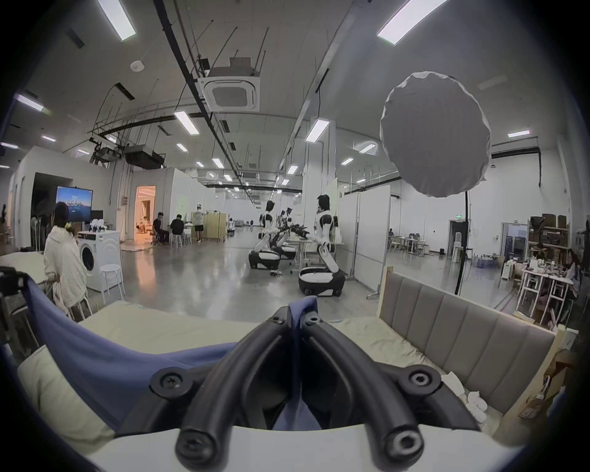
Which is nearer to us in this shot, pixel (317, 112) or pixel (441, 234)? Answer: Pixel (317, 112).
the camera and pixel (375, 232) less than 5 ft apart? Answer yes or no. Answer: No.
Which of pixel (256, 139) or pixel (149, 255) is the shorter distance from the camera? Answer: Pixel (149, 255).
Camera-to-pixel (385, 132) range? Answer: 3.4 ft.
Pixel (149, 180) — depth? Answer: 17.9 ft.
